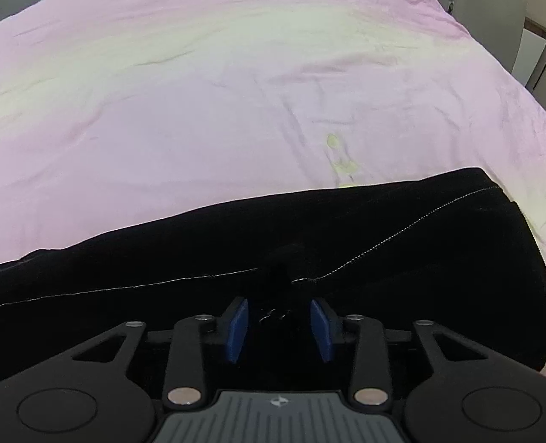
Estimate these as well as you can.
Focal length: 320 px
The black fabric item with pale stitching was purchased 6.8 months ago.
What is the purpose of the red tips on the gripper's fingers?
The tips are blue, not red.
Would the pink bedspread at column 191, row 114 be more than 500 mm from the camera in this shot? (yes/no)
No
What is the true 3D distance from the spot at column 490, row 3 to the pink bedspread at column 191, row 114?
1153 mm
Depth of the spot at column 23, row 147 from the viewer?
317 mm
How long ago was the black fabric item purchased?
6.8 months ago
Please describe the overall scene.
A black fabric item with pale stitched lines lies across a soft surface covered in pastel pink and pale yellow cloth. A dark gripper with two blue-tipped fingers extends into view from the bottom edge.
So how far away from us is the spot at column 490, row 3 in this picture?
717 mm
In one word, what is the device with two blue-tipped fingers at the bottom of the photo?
Gripper
